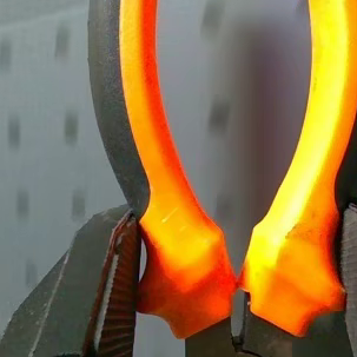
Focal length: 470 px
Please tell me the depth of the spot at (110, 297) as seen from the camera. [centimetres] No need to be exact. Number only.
7

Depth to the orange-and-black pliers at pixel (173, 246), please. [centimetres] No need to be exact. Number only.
8

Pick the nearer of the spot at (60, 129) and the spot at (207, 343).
spot at (207, 343)

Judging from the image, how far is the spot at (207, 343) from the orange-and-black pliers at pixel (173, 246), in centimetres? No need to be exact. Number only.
2

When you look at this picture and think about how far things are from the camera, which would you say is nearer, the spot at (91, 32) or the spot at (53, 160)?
spot at (91, 32)

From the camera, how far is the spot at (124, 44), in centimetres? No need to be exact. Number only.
8

